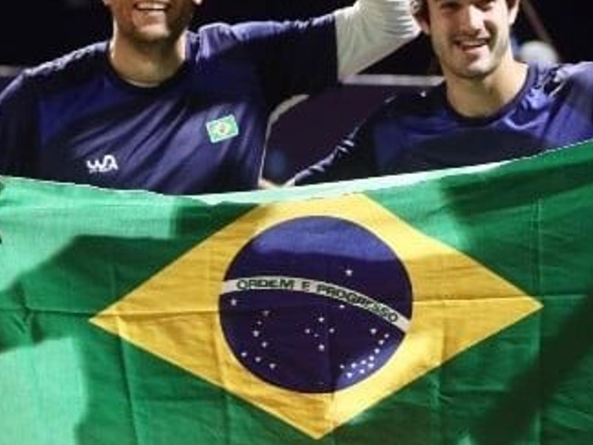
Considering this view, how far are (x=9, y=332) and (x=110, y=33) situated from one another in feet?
40.8

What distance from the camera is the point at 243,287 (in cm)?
559

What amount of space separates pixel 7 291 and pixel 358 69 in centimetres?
99

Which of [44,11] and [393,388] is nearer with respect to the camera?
[393,388]

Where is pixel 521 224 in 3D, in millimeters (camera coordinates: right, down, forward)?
(498, 5, 5458)

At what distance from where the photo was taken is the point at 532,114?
211 inches

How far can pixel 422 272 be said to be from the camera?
18.0ft

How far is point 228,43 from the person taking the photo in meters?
5.83

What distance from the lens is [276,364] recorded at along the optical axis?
18.3ft

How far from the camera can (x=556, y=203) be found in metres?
5.41

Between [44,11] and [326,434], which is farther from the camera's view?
[44,11]

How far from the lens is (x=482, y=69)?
516 cm

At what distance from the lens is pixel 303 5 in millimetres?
17063

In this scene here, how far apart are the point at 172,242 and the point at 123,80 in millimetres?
404

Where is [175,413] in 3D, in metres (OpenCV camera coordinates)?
(-0.28, 0.43, 5.64)

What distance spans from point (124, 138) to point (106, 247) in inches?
10.0

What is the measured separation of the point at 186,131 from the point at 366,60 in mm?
505

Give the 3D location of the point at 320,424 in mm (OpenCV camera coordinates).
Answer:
(55, 453, 5565)

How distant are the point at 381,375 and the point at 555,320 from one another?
412 millimetres

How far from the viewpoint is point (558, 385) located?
541 centimetres

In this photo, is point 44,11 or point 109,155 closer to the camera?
point 109,155
